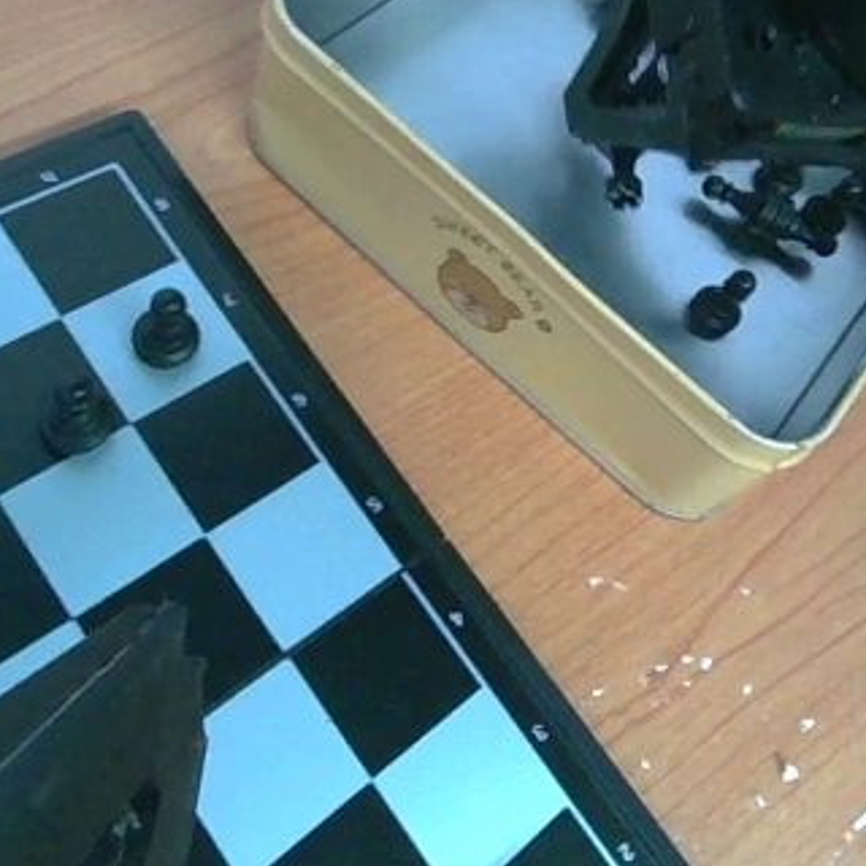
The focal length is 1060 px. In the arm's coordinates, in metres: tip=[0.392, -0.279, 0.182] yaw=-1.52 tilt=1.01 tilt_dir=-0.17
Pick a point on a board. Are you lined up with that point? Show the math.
Board: at (404, 778)
Spot straight below the gripper: (310, 814)
Offset right in the image: about 0.019 m
Offset up in the image: about 0.007 m
Image right, in the arm's axes = (cos(yaw), sin(yaw)) = (cos(-1.52), sin(-1.52)) = (0.051, -0.999)
Image up, in the arm's axes = (-sin(yaw), cos(yaw)) = (0.999, 0.051)
Move = offset right * image right + offset up * image up = 0.019 * (0.051, -0.999) + 0.007 * (0.999, 0.051) = (0.008, -0.019) m
Target = tip + move = (0.392, -0.279) + (0.008, -0.019) = (0.400, -0.298) m
Length of the move = sqrt(0.008^2 + (-0.019)^2) = 0.021 m
Lined up (within 0.02 m)? 0.021 >= 0.02, so no
